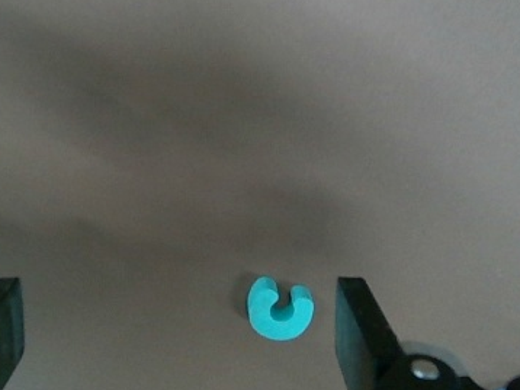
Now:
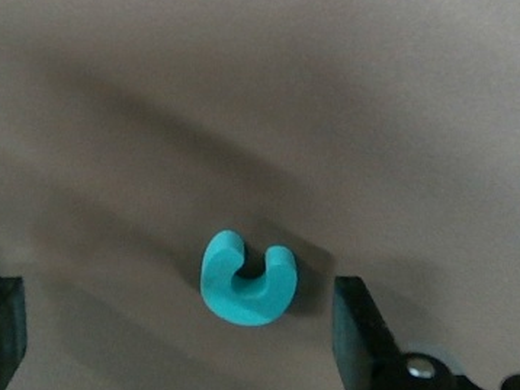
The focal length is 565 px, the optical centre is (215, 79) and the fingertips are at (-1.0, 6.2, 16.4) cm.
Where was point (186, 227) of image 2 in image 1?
[229, 260]
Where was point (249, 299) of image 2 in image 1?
[285, 323]
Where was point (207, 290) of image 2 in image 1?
[254, 317]
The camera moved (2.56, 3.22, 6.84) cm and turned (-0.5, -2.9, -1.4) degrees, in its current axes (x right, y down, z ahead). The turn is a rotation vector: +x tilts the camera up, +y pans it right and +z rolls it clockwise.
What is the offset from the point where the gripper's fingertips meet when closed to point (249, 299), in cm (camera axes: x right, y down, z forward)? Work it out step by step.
In image 1: (285, 323)
Lens distortion: small
Without the rotation = (285, 323) rotated by (0.5, 2.9, 1.4) degrees = (308, 321)
Disparity in x = 308 − 249 = 59 px
Pixels from centre = 308 − 215 = 93 px
Depth = (focal length × move right − pixels from centre × move ahead) ÷ disparity = (565 × 2.56 − 93 × 6.84) ÷ 59 = (1446.4 − 636.12) ÷ 59 = 810.28 ÷ 59 = 13.7 cm
Right of the camera = (x − centre x) × depth ÷ focal length = (249 − 215) × 13.7 ÷ 565 = 0.8 cm
Down from the camera = (y − centre y) × depth ÷ focal length = (299 − 79) × 13.7 ÷ 565 = 5.3 cm
From the fingertips = (right, down, depth) − fingertips = (0.8, 5.3, 13.7) − (-1.0, 6.2, 16.4) = (1.8, -0.9, -2.7) cm
Between the fingers? maybe
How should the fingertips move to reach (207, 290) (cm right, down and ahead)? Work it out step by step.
In image 1: (254, 317)
Lens distortion: small
Without the rotation = (254, 317) rotated by (0.5, 2.9, 1.4) degrees = (277, 314)
Disparity in x = 277 − 207 = 70 px
Pixels from centre = 277 − 215 = 62 px
Depth = (focal length × move right − pixels from centre × move ahead) ÷ disparity = (565 × 2.56 − 62 × 6.84) ÷ 70 = (1446.4 − 424.08) ÷ 70 = 1022.32 ÷ 70 = 14.6 cm
Right of the camera = (x − centre x) × depth ÷ focal length = (207 − 215) × 14.6 ÷ 565 = -0.2 cm
Down from the camera = (y − centre y) × depth ÷ focal length = (290 − 79) × 14.6 ÷ 565 = 5.5 cm
From the fingertips = (right, down, depth) − fingertips = (-0.2, 5.5, 14.6) − (-1.0, 6.2, 16.4) = (0.8, -0.7, -1.8) cm
Between the fingers? yes
